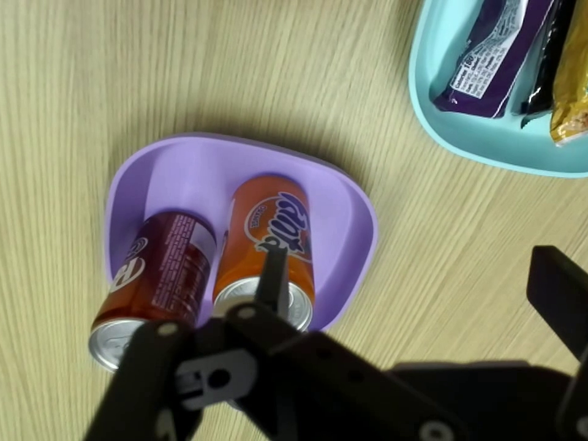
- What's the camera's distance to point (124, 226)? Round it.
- 33 cm
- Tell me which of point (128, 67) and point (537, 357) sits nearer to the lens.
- point (128, 67)
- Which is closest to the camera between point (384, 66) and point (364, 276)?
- point (384, 66)
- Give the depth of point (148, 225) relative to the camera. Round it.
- 33 cm
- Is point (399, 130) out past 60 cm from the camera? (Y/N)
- N
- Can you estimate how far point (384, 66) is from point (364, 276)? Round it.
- 18 cm
